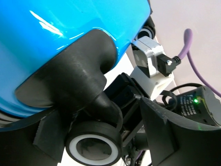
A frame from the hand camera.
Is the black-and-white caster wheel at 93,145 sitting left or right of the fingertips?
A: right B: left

B

